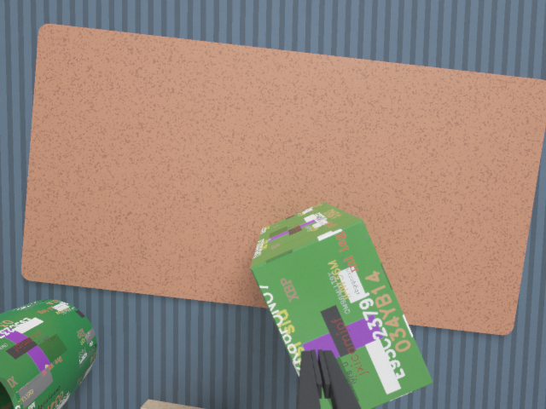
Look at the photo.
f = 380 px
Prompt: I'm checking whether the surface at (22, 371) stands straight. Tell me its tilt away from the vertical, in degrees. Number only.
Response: 1

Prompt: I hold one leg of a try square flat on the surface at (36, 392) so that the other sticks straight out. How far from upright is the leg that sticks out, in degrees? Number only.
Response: 89

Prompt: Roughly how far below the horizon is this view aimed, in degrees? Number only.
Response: 86

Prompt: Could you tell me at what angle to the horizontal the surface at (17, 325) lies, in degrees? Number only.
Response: 87

